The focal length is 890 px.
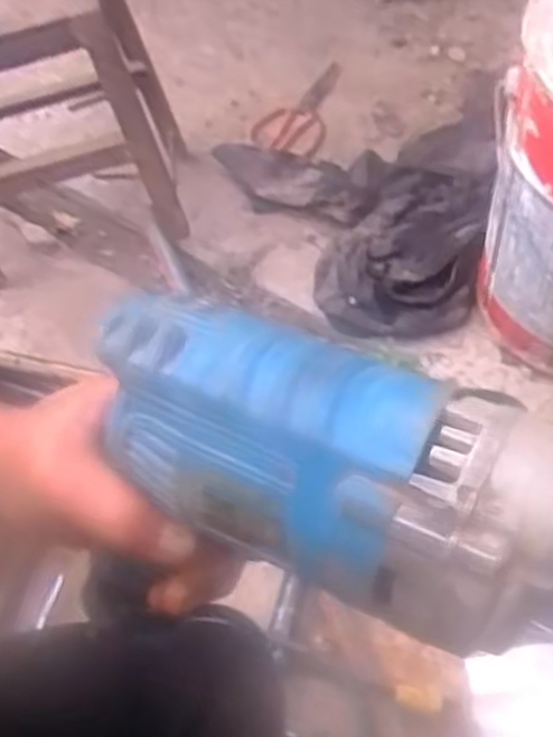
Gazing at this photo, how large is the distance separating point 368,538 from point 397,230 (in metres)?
0.96

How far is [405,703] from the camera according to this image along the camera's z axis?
2.674 ft

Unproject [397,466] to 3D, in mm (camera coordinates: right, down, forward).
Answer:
(35, 29, 256)

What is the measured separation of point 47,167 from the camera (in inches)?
45.76

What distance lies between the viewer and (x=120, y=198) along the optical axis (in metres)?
1.35

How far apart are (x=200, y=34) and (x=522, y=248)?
81.1cm

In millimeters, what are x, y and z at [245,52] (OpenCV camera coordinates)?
(-41, -478, 1511)

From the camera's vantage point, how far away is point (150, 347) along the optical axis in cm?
29.6

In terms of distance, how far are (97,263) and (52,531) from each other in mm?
434

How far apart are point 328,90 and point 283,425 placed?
1.25 metres

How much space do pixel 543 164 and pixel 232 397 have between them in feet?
2.20

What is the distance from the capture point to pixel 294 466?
26.9 centimetres

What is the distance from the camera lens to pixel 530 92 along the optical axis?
0.84 m

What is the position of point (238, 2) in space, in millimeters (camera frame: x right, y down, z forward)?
(-52, -568, 1565)

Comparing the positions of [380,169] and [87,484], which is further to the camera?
[380,169]

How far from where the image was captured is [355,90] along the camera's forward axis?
1.47 m

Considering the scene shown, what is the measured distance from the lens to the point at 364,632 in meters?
0.87

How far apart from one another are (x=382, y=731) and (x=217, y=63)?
1.09 meters

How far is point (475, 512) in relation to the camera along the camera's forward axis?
0.24 meters
